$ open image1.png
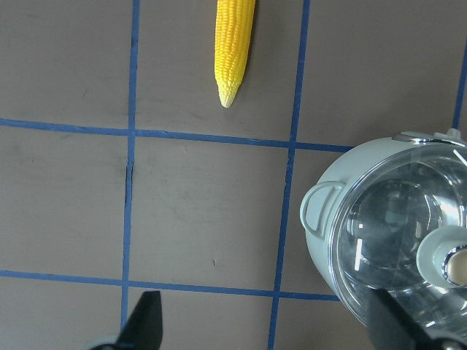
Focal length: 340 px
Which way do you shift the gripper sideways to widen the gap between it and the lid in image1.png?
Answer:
Left.
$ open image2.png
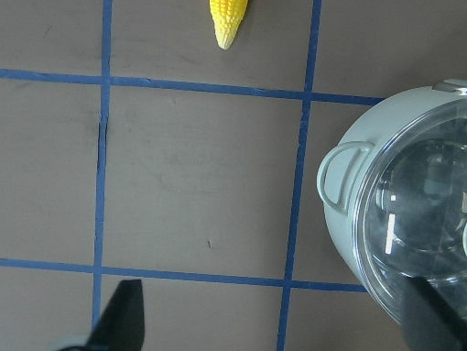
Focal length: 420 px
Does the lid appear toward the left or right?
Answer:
Right.
